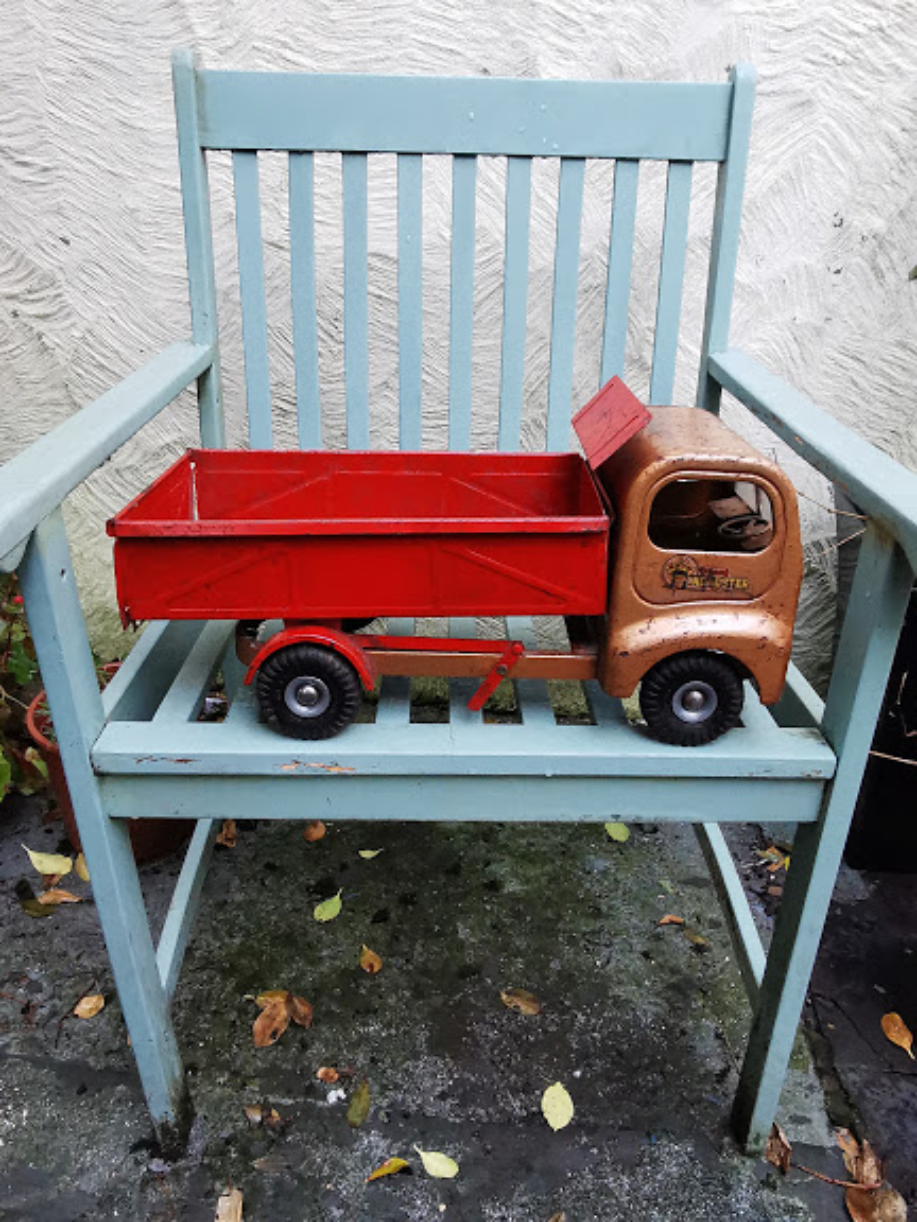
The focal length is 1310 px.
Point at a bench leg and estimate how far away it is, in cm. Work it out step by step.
Position in the image: (96, 822)
Endpoints: (39, 529), (172, 1146)
Size in the image = √((172 − 39)² + (1146 − 529)²) = 631 px
Real size ≈ 49.2 cm
Depth = focal length × real size ÷ size in the image = 1310 × 49.2 ÷ 631 = 102.1 cm
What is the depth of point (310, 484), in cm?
115.7
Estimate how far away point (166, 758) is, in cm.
98.6
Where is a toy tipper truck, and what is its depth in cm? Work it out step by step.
Position in the image: (485, 544)
Endpoints: (115, 563), (797, 569)
Size in the image = √((797 − 115)² + (569 − 563)²) = 682 px
Real size ≈ 51.5 cm
Depth = focal length × real size ÷ size in the image = 1310 × 51.5 ÷ 682 = 98.9 cm
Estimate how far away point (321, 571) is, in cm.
98.2
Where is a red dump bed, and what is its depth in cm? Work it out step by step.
Position in the image: (364, 535)
Endpoints: (117, 539), (606, 531)
Size in the image = √((606 − 117)² + (539 − 531)²) = 489 px
Real size ≈ 36.7 cm
Depth = focal length × real size ÷ size in the image = 1310 × 36.7 ÷ 489 = 98.3 cm
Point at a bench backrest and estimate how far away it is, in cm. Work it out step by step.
Position in the image: (463, 141)
Endpoints: (187, 238), (739, 213)
Size in the image = √((739 − 187)² + (238 − 213)²) = 553 px
Real size ≈ 51.9 cm
Depth = focal length × real size ÷ size in the image = 1310 × 51.9 ÷ 553 = 122.9 cm
